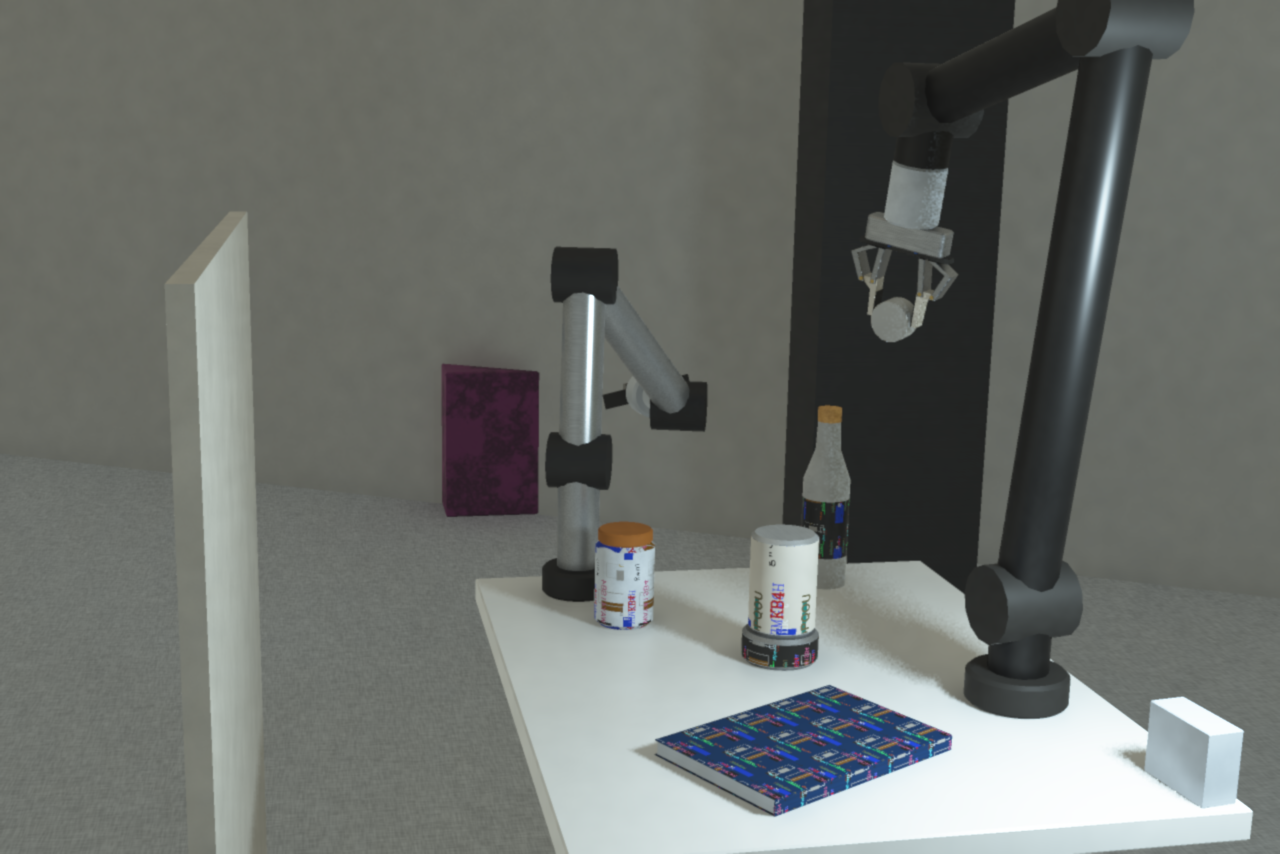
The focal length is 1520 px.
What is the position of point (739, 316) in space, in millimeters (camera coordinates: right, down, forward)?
(283, -315, 4323)

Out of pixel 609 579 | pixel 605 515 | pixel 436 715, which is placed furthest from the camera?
pixel 605 515

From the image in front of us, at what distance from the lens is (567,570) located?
1.88 metres

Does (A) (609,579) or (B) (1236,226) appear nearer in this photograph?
(A) (609,579)

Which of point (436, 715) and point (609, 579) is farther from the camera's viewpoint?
point (436, 715)

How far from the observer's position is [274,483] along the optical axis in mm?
4952

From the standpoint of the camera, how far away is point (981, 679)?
1.55m

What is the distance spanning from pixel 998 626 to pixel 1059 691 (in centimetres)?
9.3

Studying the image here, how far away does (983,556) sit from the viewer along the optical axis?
165.94 inches

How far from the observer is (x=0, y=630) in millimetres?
3527

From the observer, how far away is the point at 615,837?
126.3 cm

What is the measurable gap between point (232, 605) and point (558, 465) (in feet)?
1.78

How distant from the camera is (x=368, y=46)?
455.5cm

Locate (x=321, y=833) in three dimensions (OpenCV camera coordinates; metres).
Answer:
(-0.539, 0.688, 2.570)

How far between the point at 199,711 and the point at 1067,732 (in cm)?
84.5

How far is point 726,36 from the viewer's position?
4189mm

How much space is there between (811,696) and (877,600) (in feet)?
1.28
